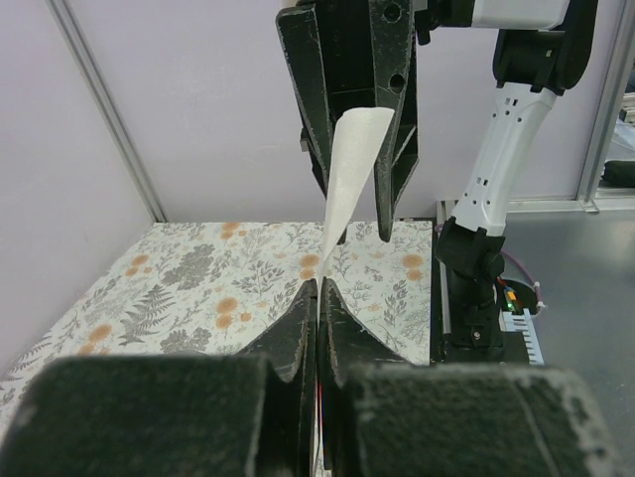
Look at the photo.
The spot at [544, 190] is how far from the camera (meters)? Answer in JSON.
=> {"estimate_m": 0.814}
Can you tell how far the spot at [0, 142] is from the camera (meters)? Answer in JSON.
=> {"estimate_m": 0.671}
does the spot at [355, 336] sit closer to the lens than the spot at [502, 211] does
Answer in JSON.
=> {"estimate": true}
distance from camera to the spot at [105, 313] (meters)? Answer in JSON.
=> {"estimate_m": 0.754}
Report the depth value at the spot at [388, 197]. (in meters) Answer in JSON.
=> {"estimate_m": 0.203}
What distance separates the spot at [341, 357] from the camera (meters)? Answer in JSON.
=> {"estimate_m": 0.077}
